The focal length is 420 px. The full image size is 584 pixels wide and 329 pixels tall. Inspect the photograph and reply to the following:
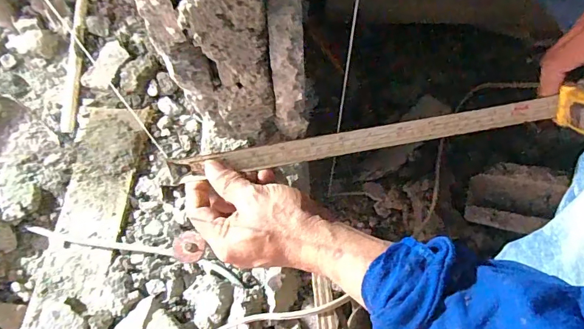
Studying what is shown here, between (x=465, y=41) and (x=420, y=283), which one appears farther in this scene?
(x=465, y=41)

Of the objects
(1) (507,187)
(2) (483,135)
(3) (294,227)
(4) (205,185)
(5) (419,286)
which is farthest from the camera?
(2) (483,135)

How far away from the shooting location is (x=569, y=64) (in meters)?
0.312

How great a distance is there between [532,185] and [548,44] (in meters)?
0.282

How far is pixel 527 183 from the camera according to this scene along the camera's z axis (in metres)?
0.561

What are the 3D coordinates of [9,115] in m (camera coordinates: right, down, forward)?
(-0.498, -0.086, 0.780)

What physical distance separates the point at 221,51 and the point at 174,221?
0.448 meters

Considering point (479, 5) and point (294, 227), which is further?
point (479, 5)

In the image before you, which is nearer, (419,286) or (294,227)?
(419,286)

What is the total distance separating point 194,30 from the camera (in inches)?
9.55

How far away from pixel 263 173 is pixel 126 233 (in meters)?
0.395

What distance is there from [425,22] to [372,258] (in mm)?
568

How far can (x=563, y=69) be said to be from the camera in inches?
12.43

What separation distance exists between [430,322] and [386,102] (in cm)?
49.2

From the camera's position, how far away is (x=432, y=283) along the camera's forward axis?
25.0 centimetres

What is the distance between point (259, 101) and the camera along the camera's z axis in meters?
0.323

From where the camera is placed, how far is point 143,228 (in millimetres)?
670

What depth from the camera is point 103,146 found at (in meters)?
0.704

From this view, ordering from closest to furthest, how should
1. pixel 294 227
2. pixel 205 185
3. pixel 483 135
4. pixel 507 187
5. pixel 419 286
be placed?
1. pixel 419 286
2. pixel 294 227
3. pixel 205 185
4. pixel 507 187
5. pixel 483 135

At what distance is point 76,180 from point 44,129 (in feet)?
0.432

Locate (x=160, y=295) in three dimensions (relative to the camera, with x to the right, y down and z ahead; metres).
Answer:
(-0.190, 0.191, 0.622)

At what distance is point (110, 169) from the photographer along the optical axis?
0.695 meters

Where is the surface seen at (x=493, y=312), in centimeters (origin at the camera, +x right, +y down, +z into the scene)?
(11.3, 8.3, 22.7)
